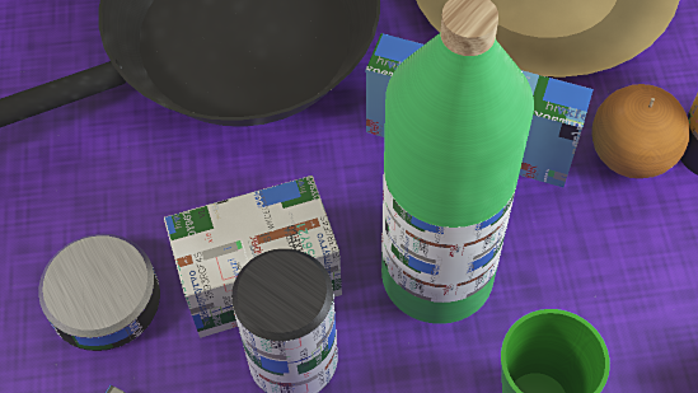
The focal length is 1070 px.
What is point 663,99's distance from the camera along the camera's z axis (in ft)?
2.71

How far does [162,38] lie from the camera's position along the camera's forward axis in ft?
3.10

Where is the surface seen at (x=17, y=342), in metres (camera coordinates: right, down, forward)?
(-0.249, 0.110, 0.810)

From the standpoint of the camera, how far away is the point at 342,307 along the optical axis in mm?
819

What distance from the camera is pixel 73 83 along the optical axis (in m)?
0.87

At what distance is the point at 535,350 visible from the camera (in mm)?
757

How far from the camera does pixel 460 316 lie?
80.5 centimetres

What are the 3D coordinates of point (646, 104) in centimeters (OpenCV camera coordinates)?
(23.1, -7.1, 82.3)

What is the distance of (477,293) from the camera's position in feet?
2.57

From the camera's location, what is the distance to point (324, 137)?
0.90 m

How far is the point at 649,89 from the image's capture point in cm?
83.5
